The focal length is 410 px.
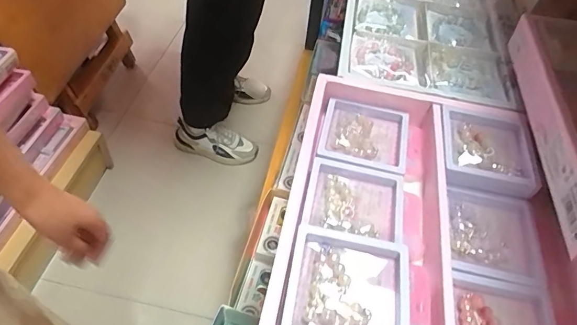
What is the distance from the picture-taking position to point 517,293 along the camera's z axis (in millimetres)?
340

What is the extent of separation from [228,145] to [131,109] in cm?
47.0

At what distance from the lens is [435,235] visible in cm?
37.3

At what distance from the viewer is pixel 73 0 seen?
1230 mm

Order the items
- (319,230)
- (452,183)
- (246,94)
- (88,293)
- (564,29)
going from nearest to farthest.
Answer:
1. (319,230)
2. (452,183)
3. (564,29)
4. (88,293)
5. (246,94)

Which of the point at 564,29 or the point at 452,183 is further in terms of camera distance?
the point at 564,29

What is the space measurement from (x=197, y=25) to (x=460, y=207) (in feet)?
3.282

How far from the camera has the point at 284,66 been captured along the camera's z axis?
1483 millimetres

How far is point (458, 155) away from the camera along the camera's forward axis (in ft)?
1.349

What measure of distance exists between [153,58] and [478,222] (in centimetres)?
139.1

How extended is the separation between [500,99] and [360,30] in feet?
0.615

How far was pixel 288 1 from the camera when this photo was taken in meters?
1.756

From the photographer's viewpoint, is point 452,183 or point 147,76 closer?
point 452,183

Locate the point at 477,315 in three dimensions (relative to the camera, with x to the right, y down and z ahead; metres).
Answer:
(0.151, 0.122, 0.328)

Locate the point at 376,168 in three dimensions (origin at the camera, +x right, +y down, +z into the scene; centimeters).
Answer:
(8.7, 0.5, 40.6)

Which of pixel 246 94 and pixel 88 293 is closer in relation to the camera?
pixel 88 293

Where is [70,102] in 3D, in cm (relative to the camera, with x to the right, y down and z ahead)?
(-63.4, -17.5, 119.8)

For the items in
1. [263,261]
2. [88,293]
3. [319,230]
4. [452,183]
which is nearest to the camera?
[319,230]

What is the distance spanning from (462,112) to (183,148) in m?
1.017

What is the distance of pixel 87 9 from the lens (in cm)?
127.7

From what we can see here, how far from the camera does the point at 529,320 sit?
13.10 inches

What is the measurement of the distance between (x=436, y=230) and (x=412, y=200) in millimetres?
38

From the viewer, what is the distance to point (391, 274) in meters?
0.324
